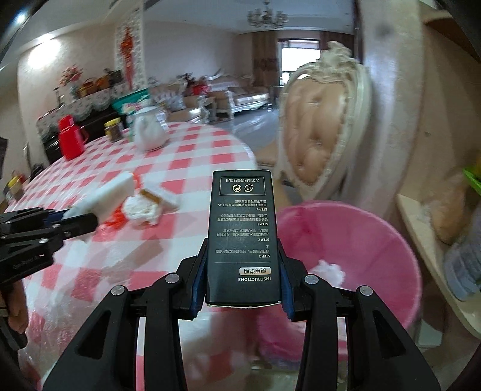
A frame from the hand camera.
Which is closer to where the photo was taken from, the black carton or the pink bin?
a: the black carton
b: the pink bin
a
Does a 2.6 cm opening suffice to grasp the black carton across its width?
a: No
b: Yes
a
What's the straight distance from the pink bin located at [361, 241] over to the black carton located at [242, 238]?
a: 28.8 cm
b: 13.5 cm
a
